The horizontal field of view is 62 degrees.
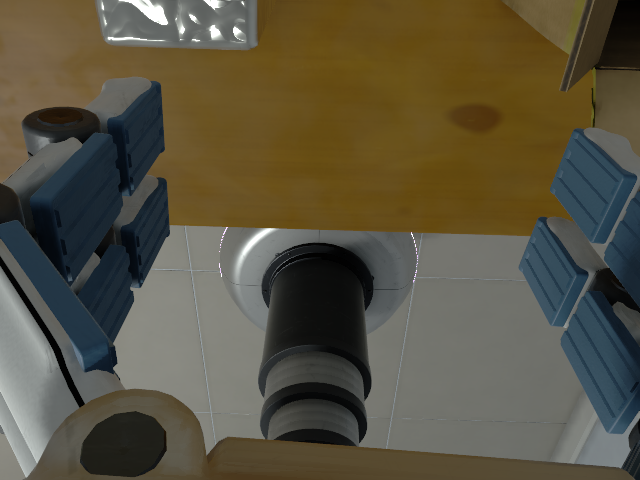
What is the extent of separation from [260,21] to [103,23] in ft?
0.236

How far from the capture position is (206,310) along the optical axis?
4.962 feet

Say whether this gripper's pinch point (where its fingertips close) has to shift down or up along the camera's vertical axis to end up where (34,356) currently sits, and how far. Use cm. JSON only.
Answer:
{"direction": "down", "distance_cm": 2.7}

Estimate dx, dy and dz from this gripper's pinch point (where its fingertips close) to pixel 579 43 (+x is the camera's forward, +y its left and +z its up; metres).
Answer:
(0.033, -0.078, 0.054)

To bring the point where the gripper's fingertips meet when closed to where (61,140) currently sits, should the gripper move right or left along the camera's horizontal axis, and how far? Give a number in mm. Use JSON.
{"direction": "left", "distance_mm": 62}

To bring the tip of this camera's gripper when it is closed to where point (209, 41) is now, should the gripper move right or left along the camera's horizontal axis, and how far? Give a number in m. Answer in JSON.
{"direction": "left", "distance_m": 0.062}

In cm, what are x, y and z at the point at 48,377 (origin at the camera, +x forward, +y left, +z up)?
(6.1, 3.1, -1.6)

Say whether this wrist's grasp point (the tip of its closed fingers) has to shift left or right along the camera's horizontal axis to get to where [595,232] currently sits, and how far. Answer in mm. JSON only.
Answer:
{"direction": "right", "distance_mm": 56}

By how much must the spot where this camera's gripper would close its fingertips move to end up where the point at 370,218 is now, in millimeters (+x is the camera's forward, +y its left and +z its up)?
(294, -31, 5)

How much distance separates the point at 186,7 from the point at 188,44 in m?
0.016

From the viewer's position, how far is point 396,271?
92.2 centimetres

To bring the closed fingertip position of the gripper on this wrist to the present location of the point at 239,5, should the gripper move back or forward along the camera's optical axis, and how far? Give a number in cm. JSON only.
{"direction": "forward", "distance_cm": 9.1}

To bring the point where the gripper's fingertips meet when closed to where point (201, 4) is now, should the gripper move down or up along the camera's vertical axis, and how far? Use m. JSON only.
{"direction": "up", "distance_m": 0.093}

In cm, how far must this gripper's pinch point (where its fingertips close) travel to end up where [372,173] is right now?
27.5

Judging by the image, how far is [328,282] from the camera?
832mm

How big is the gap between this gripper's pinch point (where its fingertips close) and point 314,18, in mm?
245

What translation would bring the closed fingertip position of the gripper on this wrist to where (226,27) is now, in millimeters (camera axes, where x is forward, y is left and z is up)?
(96, 54, 85)

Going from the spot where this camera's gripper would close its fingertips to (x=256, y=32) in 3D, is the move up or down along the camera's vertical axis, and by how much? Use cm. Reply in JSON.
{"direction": "up", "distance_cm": 8.4}

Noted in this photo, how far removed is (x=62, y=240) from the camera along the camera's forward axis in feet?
0.298
